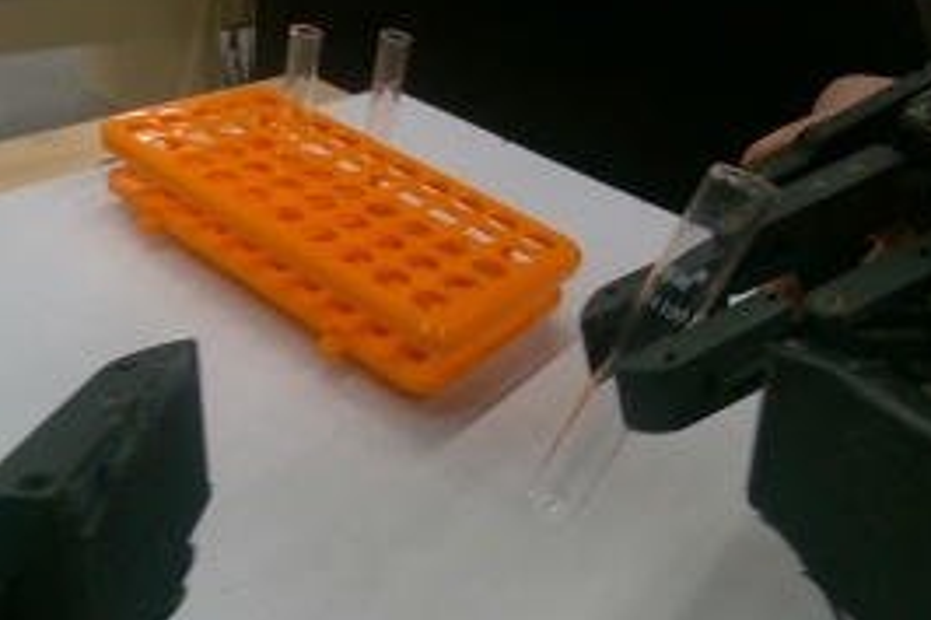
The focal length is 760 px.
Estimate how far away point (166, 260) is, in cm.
40.1
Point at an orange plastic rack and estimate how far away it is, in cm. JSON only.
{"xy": [414, 271], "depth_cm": 33.9}
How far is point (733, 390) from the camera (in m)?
0.168
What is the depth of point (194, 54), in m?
1.786
